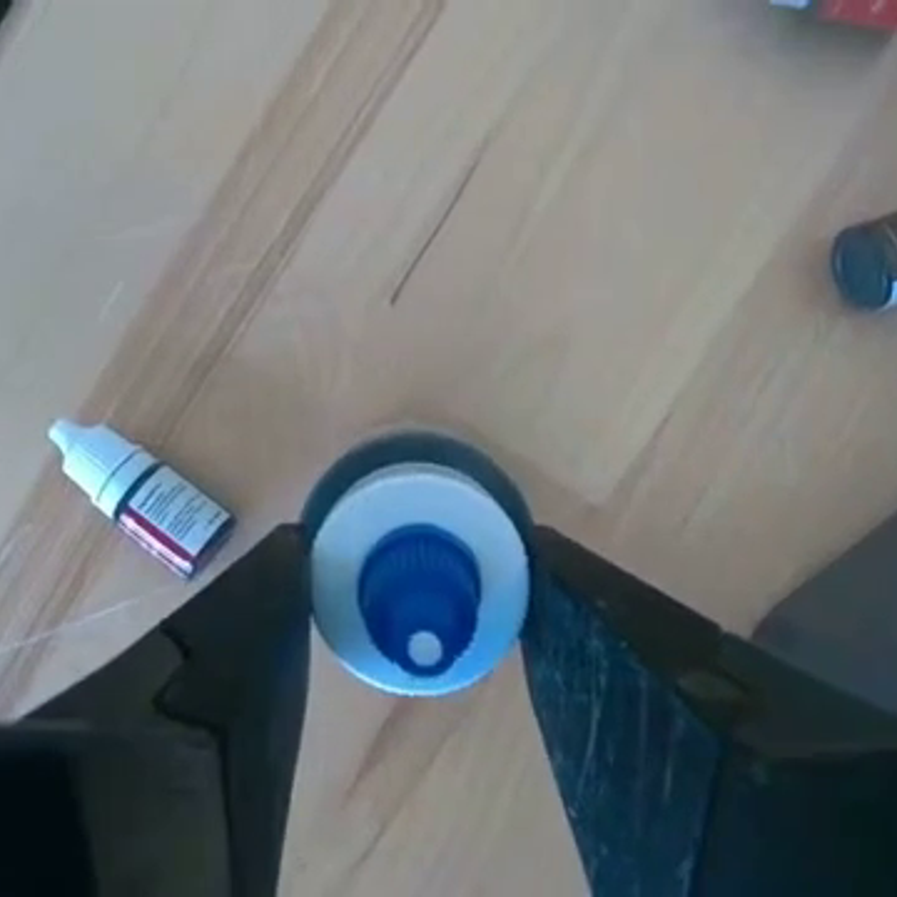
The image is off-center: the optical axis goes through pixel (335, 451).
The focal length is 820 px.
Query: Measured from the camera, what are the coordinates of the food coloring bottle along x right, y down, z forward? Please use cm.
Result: (0.9, 1.6, 9.0)
